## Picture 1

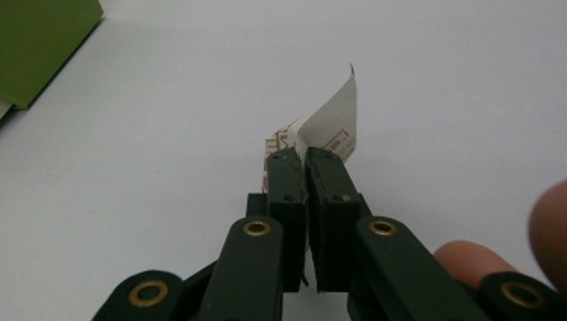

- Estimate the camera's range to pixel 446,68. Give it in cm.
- 18.3 centimetres
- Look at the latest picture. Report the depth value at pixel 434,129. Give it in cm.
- 15.6 centimetres
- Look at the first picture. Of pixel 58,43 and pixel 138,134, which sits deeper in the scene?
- pixel 58,43
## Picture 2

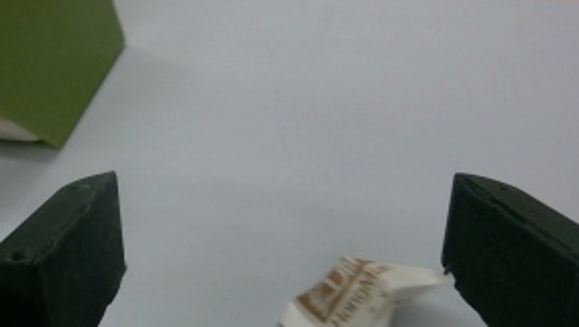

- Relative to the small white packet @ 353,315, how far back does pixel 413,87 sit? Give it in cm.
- 12.0 centimetres
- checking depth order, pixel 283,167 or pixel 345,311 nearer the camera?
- pixel 345,311
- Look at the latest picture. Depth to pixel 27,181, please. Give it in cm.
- 24.8 centimetres
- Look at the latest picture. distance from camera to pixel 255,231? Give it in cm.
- 22.6 centimetres
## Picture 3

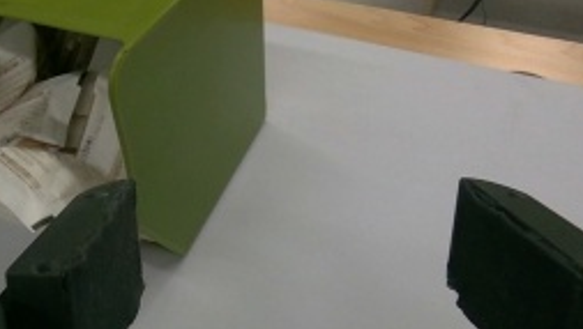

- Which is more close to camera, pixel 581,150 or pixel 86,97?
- pixel 86,97
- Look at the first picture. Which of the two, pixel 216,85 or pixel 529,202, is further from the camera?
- pixel 216,85
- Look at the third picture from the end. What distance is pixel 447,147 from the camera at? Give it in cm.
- 14.8 centimetres
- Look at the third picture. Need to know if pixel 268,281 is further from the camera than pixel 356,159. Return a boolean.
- false
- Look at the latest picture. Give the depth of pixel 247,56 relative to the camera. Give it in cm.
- 27.2 centimetres
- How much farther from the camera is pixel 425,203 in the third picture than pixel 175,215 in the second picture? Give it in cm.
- 5.4 centimetres
